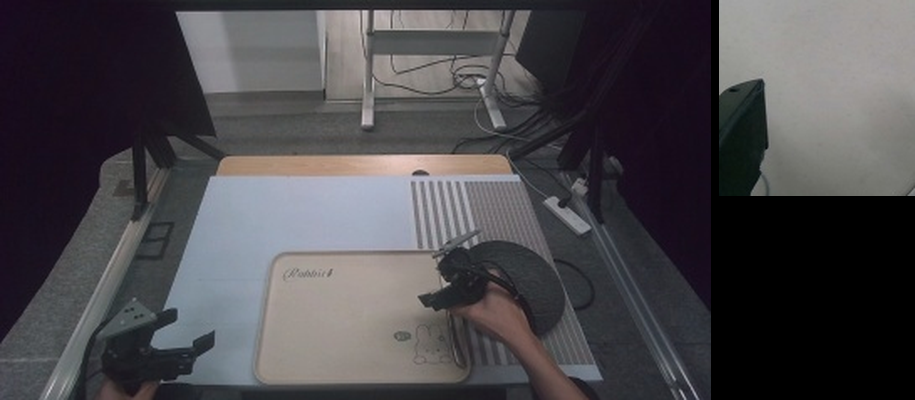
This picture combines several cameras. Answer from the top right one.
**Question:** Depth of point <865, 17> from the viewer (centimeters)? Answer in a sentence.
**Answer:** The distance between the lens and point <865, 17> is 15.0 centimeters.

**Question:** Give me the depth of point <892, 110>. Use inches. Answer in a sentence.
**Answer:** The depth of point <892, 110> is 5.6 inches.

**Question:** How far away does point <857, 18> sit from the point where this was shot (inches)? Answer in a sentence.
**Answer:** Point <857, 18> has a depth from the camera of 5.9 inches.

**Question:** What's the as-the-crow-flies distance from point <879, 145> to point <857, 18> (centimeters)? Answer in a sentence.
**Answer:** Measured in 3D, the distance from point <879, 145> to point <857, 18> is 5.9 centimeters.

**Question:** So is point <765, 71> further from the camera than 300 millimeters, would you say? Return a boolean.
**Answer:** False

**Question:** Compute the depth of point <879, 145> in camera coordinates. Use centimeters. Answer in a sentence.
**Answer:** Point <879, 145> is at a depth of 14.1 centimeters.

